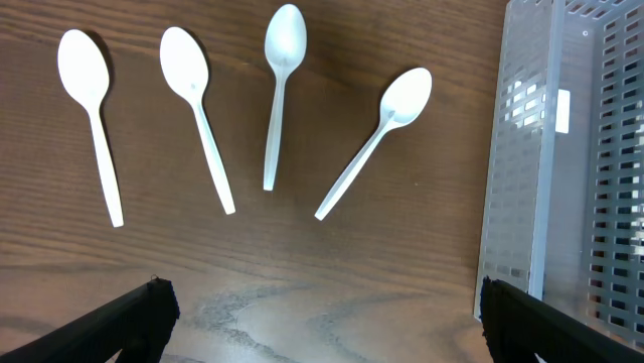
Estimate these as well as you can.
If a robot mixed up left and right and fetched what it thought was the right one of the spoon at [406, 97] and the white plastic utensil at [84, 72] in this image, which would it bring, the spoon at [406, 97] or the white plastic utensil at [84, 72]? The white plastic utensil.
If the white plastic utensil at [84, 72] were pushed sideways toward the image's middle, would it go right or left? Right.
